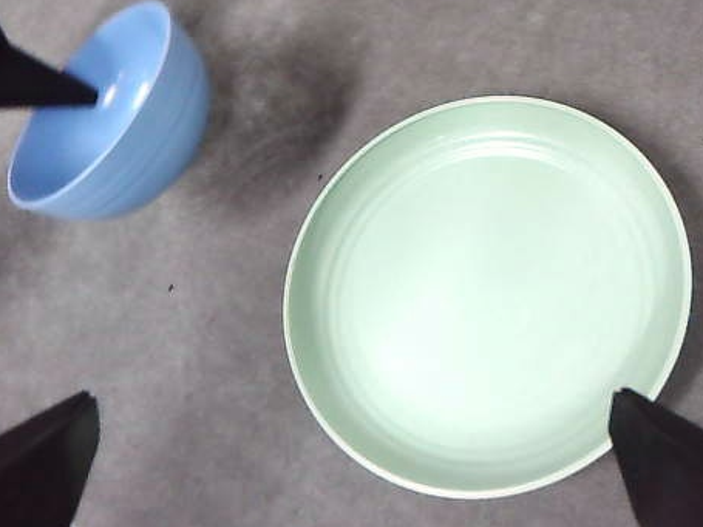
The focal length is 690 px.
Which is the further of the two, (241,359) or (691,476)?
(241,359)

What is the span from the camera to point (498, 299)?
1.140 ft

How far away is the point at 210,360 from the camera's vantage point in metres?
0.417

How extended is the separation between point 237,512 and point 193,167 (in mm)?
225

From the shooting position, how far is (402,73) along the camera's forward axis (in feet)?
1.382

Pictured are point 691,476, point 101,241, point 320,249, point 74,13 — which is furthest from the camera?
point 74,13

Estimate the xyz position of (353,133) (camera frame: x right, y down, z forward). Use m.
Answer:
(0.001, -0.079, 0.423)

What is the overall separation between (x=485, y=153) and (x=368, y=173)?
6.5cm

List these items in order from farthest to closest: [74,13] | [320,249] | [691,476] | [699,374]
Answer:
1. [74,13]
2. [320,249]
3. [699,374]
4. [691,476]

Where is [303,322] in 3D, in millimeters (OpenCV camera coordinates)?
(-26, 32, 375)

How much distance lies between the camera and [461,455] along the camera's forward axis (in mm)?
330

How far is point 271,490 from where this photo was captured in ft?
1.227

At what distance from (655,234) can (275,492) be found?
0.230 metres

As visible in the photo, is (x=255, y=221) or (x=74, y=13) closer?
(x=255, y=221)

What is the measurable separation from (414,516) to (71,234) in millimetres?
321

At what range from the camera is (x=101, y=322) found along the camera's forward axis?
466 millimetres

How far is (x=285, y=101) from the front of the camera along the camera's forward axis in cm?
45.6

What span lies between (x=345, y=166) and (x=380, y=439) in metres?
0.148

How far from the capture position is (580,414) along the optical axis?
1.026ft

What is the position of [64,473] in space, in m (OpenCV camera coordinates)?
(-0.045, 0.033, 0.111)

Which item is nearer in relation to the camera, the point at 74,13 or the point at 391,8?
the point at 391,8

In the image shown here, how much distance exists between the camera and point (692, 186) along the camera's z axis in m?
0.327

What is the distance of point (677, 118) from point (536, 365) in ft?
0.458
